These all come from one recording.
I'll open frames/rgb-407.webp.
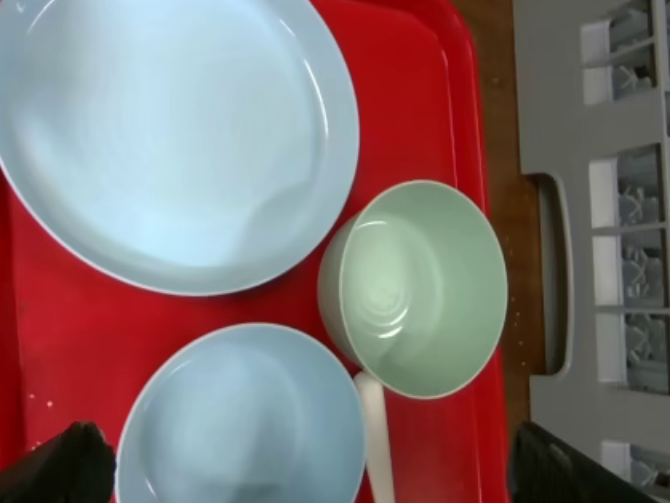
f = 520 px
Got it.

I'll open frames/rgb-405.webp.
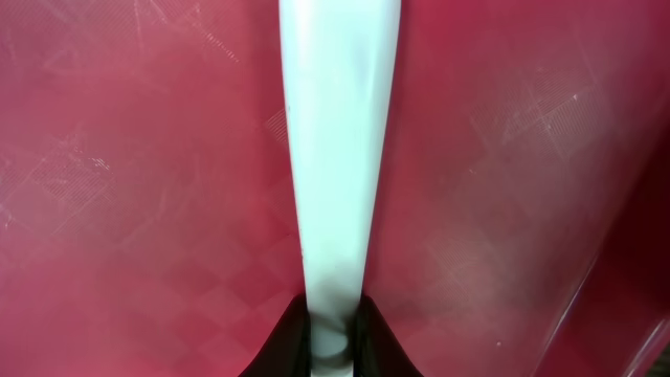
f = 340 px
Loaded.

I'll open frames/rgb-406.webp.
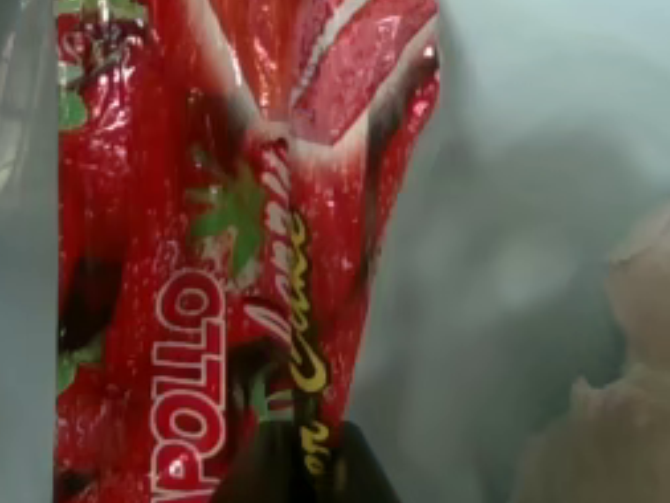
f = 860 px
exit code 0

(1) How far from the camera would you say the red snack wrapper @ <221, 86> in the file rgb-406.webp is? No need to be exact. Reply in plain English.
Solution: Roughly 0.09 m from the viewpoint.
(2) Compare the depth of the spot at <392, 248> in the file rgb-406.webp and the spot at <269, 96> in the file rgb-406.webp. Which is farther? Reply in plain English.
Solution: The spot at <392, 248> in the file rgb-406.webp is more distant.
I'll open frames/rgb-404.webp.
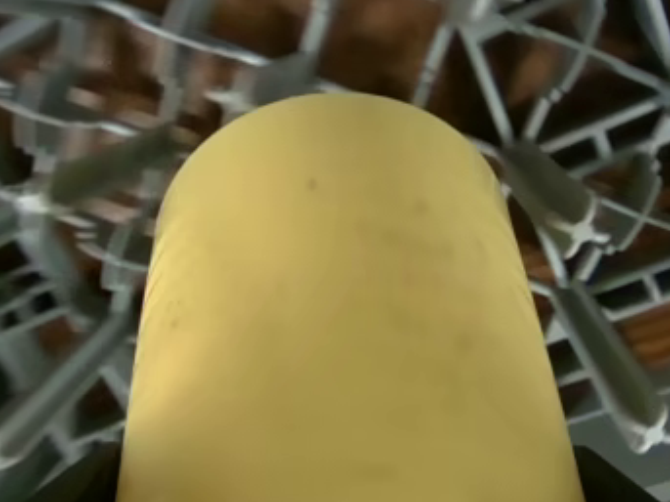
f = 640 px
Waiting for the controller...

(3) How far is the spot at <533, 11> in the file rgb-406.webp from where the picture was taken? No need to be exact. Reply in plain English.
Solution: I'd estimate 0.11 m.
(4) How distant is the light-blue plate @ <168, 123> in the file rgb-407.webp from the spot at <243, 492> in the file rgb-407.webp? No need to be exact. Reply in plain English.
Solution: Close to 0.20 m.
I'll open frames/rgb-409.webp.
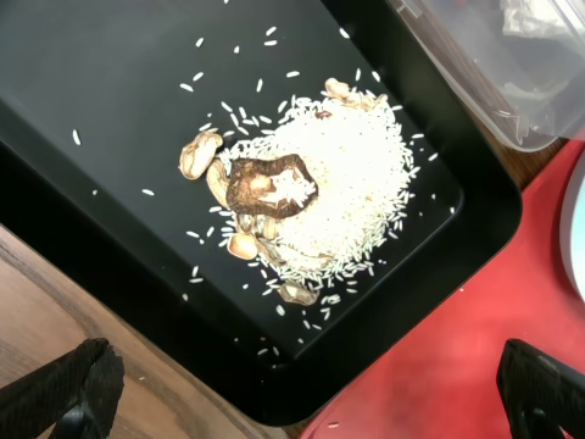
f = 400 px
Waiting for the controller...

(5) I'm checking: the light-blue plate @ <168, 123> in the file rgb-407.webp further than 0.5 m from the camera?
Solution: No.
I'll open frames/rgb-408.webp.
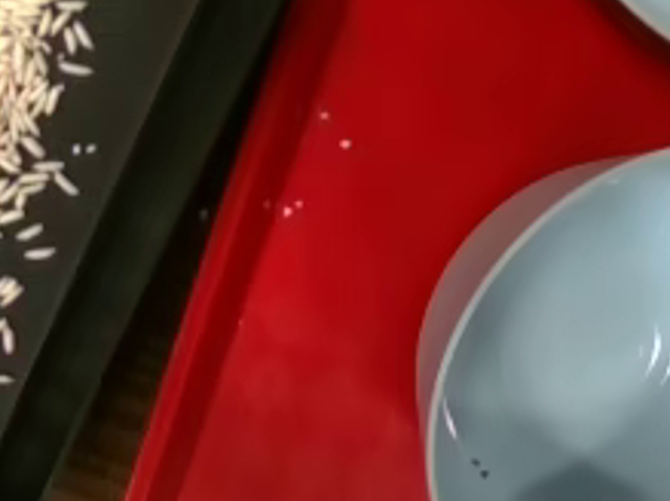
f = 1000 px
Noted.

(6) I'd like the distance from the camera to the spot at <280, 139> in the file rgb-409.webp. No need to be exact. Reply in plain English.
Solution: Depth: 0.21 m.
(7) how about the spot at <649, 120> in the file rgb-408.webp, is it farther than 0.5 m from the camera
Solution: No.
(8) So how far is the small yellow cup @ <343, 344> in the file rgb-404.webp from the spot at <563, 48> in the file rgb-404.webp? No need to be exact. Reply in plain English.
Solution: Just about 0.15 m.
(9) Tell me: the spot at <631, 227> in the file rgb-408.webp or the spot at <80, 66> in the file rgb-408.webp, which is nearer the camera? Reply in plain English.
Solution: The spot at <80, 66> in the file rgb-408.webp is closer to the camera.
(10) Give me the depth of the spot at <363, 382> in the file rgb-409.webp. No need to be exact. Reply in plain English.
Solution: Its depth is about 0.26 m.
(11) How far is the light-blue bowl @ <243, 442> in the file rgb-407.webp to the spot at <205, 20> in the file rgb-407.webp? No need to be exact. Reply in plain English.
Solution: 0.22 m
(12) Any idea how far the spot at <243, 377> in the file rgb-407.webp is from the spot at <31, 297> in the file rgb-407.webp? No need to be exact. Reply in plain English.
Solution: Roughly 0.11 m in a straight line.
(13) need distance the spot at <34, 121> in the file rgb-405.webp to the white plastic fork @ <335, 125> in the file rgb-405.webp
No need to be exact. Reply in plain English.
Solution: Straight line: 0.07 m.
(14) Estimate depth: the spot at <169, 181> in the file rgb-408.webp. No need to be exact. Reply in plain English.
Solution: Roughly 0.20 m from the viewpoint.
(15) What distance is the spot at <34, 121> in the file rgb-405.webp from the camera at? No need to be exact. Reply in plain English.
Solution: Looks like 0.08 m.
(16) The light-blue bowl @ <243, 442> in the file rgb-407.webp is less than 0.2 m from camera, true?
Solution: No.
